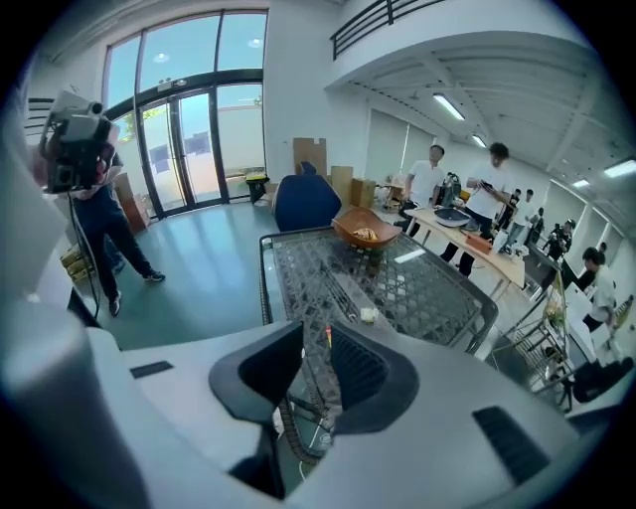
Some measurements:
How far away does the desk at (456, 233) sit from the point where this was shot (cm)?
119.4 centimetres.

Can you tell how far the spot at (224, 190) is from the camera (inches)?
111.5 inches.

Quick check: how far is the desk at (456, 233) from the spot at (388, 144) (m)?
3.626 metres.

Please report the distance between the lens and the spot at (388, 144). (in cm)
345.1 centimetres.

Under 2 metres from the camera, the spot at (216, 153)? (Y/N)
N.

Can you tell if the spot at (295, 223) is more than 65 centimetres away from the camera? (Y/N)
Y.

